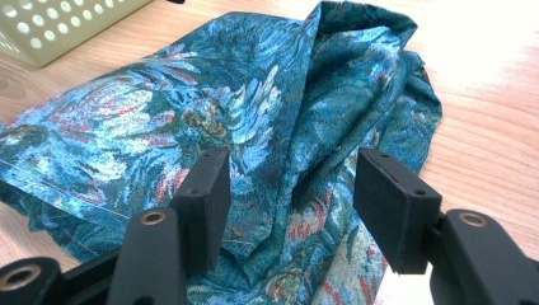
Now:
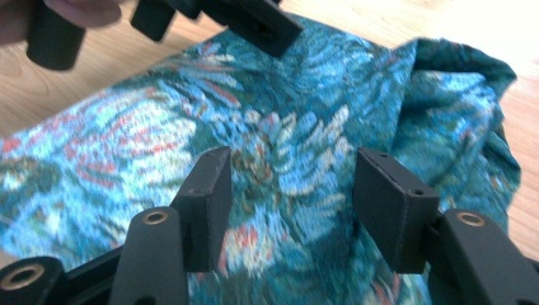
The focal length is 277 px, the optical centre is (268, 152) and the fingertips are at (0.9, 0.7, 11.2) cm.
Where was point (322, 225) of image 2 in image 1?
[259, 156]
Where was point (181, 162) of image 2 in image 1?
[141, 120]
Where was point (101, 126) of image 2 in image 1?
[77, 100]
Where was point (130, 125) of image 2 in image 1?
[100, 97]
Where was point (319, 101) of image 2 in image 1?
[260, 68]
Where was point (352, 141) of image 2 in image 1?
[280, 87]
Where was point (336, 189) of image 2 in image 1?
[267, 125]
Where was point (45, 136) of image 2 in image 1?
[36, 111]
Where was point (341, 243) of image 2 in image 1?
[275, 168]
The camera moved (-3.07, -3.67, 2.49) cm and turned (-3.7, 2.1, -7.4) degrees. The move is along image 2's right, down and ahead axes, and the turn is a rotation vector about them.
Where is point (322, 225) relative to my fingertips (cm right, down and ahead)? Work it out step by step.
Match in image 1: (259, 156)
Lens distortion: small
With the camera's turn undone = (259, 156) rotated by (3.7, -2.1, 7.4) degrees = (250, 136)
Disparity in y = 136 - 225 = -89 px
Pixels from centre = 136 - 152 = -16 px
Depth = (focal length × move down - pixels from centre × move ahead) / disparity = (277 × (-3.67) - (-16) × 2.49) / (-89) = (-1016.59 - (-39.84)) / (-89) = -976.75 / (-89) = 11.0 cm
Right of the camera = (x - centre x) × depth / focal length = (322 - 268) × 11.0 / 277 = 2.1 cm
Down from the camera = (y - centre y) × depth / focal length = (225 - 152) × 11.0 / 277 = 2.9 cm
From the fingertips = (right, down, depth) - fingertips = (2.1, 2.9, 11.0) - (0.9, 0.7, 11.2) = (1.2, 2.2, -0.2) cm
Would closing now pinch that exact spot? no
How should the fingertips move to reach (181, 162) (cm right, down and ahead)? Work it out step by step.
Match in image 1: (141, 120)
Lens distortion: small
With the camera's turn undone = (141, 120) rotated by (3.7, -2.1, 7.4) degrees = (133, 84)
Disparity in y = 84 - 162 = -78 px
Pixels from centre = 84 - 152 = -68 px
Depth = (focal length × move down - pixels from centre × move ahead) / disparity = (277 × (-3.67) - (-68) × 2.49) / (-78) = (-1016.59 - (-169.32)) / (-78) = -847.27 / (-78) = 10.9 cm
Right of the camera = (x - centre x) × depth / focal length = (181 - 268) × 10.9 / 277 = -3.4 cm
Down from the camera = (y - centre y) × depth / focal length = (162 - 152) × 10.9 / 277 = 0.4 cm
From the fingertips = (right, down, depth) - fingertips = (-3.4, 0.4, 10.9) - (0.9, 0.7, 11.2) = (-4.3, -0.3, -0.3) cm
Would closing now pinch that exact spot? maybe
